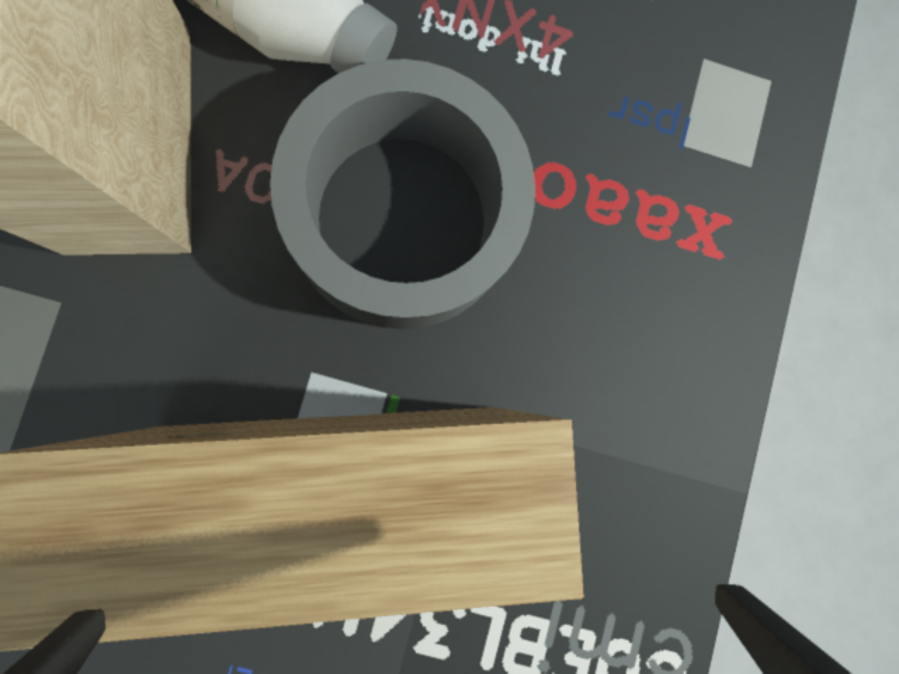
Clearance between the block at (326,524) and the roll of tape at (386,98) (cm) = 4cm
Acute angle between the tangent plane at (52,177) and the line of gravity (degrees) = 0°
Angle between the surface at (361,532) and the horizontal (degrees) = 0°
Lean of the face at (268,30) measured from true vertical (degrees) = 23°
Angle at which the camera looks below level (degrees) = 83°
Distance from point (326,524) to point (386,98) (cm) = 17cm
